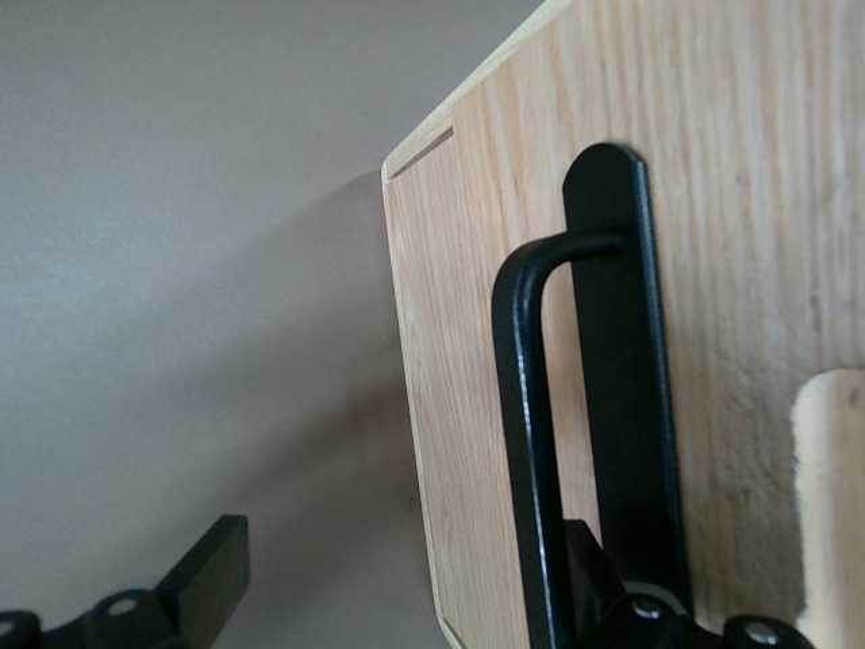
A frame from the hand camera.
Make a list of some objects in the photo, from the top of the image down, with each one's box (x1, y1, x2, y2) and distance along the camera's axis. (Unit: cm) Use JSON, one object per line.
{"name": "wooden door", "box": [382, 0, 865, 649], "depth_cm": 10.4}
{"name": "black door handle", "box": [492, 143, 811, 649], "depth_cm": 10.5}

